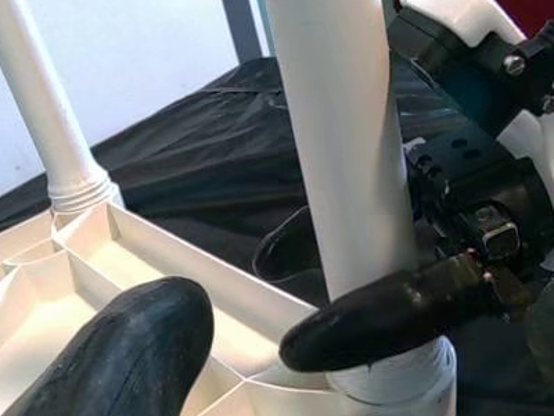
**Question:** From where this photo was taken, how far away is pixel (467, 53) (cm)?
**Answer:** Its depth is about 16.3cm.

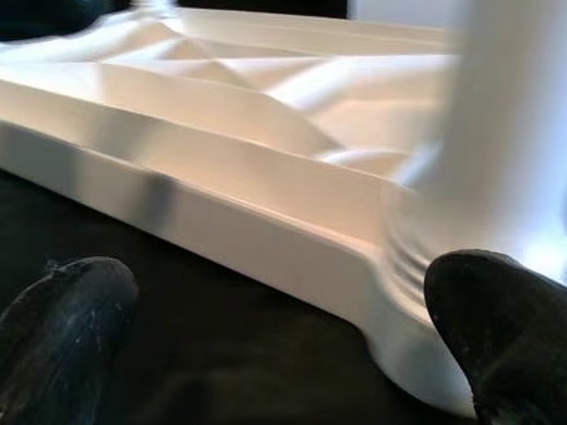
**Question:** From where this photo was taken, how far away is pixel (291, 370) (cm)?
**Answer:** Its depth is about 15.5cm.

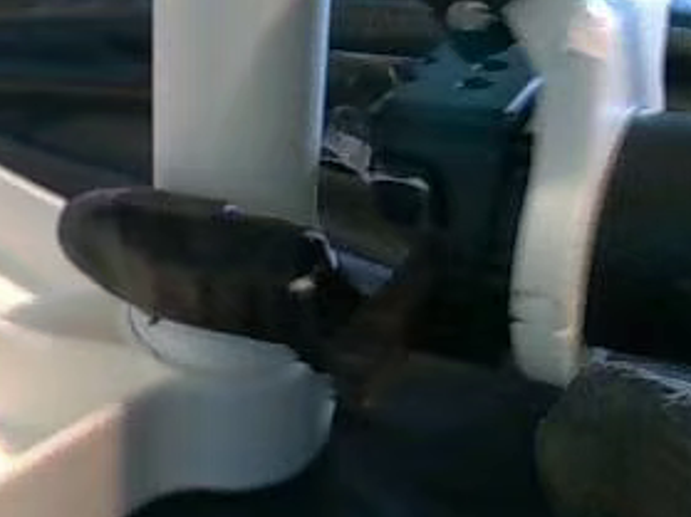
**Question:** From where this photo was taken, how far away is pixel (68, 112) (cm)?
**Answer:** Its depth is about 38.0cm.

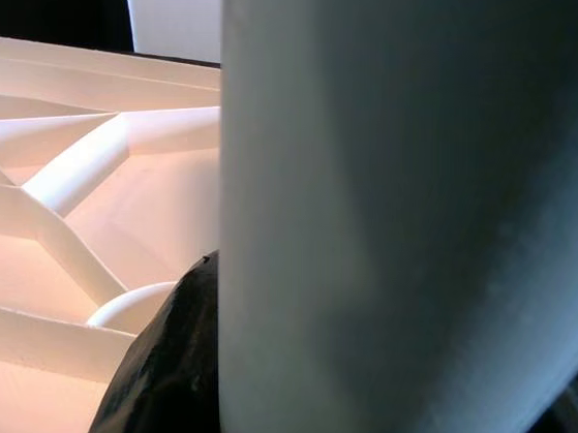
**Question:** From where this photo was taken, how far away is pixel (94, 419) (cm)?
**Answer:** Its depth is about 6.2cm.

